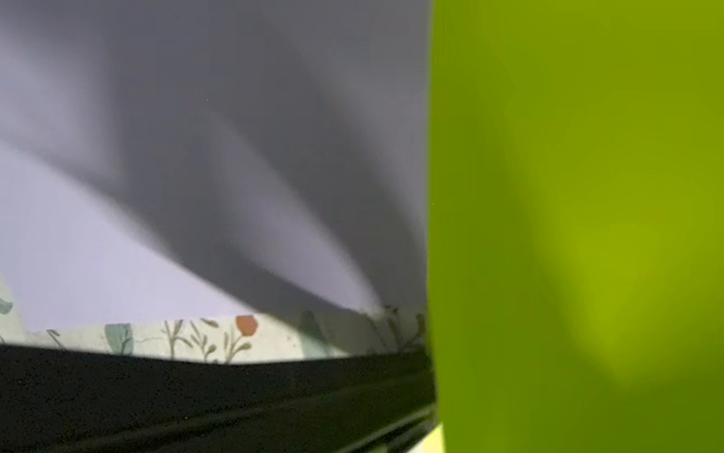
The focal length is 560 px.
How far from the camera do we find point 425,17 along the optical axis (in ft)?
0.251

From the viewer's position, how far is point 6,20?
0.505ft

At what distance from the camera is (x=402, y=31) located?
0.080 metres

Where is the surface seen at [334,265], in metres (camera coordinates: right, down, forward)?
(-0.004, 0.007, 0.113)

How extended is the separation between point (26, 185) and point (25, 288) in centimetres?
5.9

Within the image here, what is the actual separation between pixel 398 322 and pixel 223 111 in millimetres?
49

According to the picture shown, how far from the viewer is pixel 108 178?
0.512 ft

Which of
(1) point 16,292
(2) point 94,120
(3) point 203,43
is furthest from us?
(1) point 16,292

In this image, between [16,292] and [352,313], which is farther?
[16,292]

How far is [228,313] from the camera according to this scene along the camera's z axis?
14.8 cm

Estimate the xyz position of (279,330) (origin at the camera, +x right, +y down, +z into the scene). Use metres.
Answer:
(-0.018, 0.023, 0.137)

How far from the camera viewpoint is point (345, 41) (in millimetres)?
87

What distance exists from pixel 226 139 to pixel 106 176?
5.4cm

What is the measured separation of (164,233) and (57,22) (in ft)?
0.156

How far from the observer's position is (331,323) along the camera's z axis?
0.123 m

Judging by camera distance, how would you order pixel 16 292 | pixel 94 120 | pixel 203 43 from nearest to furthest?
pixel 203 43 → pixel 94 120 → pixel 16 292

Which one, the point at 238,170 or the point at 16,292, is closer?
the point at 238,170

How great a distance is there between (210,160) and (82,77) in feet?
0.132

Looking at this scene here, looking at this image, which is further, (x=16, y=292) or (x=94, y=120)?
(x=16, y=292)

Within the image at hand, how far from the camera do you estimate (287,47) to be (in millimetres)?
96

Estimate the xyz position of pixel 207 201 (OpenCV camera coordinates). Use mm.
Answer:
(-31, -5, 131)

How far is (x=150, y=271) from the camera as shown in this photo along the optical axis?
166 millimetres

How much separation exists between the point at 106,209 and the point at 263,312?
0.055 metres
